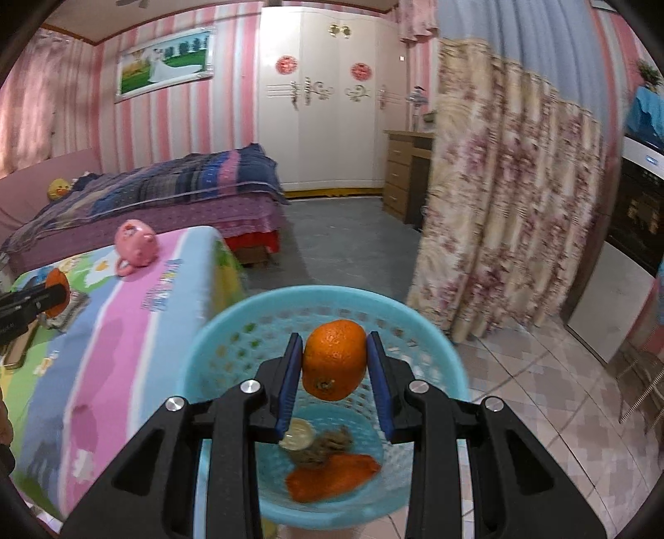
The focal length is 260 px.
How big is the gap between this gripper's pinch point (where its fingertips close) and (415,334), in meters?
0.16

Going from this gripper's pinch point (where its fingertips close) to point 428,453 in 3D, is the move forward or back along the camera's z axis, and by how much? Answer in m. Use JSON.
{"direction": "back", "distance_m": 0.082}

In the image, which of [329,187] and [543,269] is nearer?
[543,269]

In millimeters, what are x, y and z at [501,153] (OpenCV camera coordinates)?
(432, -304, 496)

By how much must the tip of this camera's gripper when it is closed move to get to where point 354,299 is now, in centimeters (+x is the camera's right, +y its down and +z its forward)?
(2.4, -0.5, 16.8)

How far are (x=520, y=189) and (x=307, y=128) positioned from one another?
7.076ft

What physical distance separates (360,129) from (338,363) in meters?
2.69

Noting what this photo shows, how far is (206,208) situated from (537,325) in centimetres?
156.1

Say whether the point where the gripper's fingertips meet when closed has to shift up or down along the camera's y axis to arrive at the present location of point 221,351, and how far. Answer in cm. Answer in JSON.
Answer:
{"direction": "down", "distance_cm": 4.6}

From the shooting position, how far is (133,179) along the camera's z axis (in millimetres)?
1197

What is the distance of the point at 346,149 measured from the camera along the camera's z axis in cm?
239.8

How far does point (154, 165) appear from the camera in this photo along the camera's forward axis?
6.420 feet

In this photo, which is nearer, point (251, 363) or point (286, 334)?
point (251, 363)

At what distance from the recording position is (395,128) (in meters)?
2.40

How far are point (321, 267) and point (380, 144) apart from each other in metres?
1.82

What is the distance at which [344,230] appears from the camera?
1814mm

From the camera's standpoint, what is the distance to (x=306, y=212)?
214.1 centimetres

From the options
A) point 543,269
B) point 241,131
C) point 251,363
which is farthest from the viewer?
point 241,131

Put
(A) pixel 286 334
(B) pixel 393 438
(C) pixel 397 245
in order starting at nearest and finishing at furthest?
(B) pixel 393 438 → (A) pixel 286 334 → (C) pixel 397 245

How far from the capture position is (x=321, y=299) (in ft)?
1.00

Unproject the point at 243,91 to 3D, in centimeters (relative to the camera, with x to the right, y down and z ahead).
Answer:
(-102.8, -208.3, 226.4)

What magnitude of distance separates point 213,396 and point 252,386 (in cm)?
17.9

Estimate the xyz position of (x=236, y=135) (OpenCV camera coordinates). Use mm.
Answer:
(-1119, -1590, 2525)

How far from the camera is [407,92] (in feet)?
7.29

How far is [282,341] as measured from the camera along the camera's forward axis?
31.2 cm

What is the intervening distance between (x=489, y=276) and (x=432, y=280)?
7.97 inches

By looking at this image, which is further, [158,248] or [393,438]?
[158,248]
